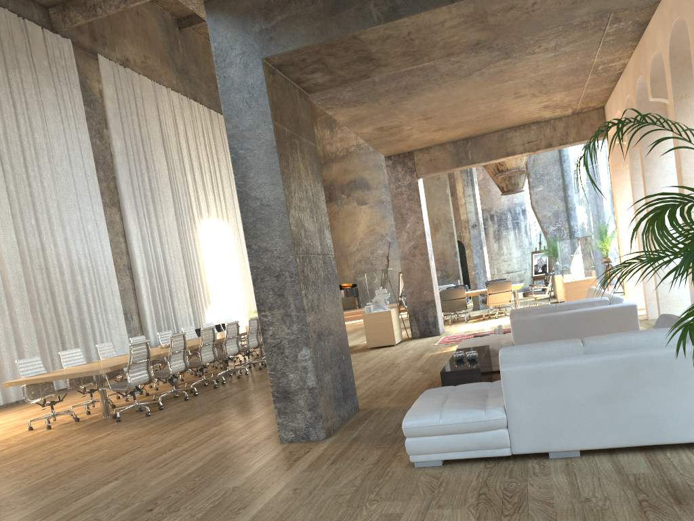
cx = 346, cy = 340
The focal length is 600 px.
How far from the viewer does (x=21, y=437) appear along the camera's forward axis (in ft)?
26.5

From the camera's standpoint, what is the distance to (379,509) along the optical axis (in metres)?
3.40

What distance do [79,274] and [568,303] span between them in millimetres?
11950

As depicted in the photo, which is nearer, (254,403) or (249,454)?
(249,454)

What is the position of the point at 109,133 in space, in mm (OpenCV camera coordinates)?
(-6548, -5723, 16417)

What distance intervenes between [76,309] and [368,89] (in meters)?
9.64

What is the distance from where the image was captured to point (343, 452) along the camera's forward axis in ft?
15.5

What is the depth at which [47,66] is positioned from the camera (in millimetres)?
14393

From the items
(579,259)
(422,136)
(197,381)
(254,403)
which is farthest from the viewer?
(579,259)

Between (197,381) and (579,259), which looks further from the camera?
(579,259)

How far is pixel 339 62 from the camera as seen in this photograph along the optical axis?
529cm

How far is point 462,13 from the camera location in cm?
469

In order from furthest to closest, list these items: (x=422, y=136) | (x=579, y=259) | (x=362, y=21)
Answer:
(x=579, y=259)
(x=422, y=136)
(x=362, y=21)

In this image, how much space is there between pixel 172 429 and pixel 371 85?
5.04 metres

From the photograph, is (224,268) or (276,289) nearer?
(276,289)

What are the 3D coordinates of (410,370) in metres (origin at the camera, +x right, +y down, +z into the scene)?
(0.89, 0.42, 8.39)

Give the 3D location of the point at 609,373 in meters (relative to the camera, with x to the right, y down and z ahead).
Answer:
(1.59, 0.20, 3.61)

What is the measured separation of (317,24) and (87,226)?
39.4ft

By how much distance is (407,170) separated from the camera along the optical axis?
12.3 meters

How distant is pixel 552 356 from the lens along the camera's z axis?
3813 millimetres

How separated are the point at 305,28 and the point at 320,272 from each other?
2.06 m

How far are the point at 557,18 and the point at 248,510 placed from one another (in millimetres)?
4725

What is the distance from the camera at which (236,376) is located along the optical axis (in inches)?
435
